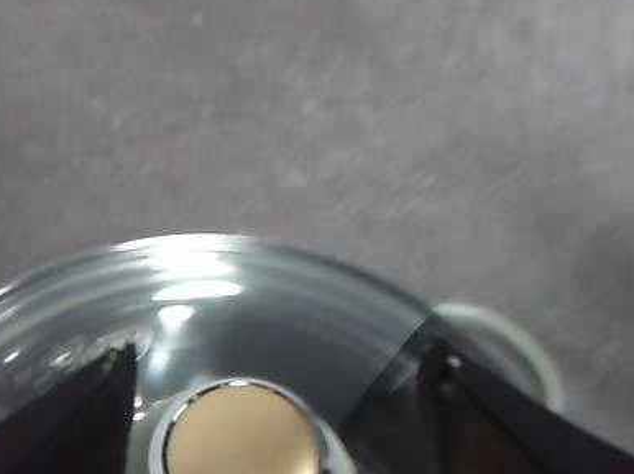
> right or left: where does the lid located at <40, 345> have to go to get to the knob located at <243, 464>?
right
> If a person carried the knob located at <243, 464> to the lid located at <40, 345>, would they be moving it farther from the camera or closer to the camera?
farther
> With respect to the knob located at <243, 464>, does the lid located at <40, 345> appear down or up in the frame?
up
